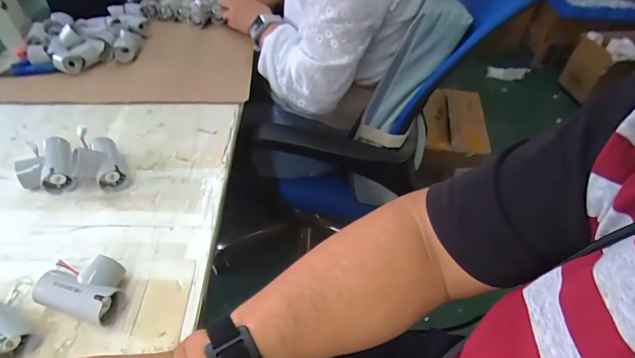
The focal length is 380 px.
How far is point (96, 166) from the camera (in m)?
0.45
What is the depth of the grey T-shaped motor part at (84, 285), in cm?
36.7
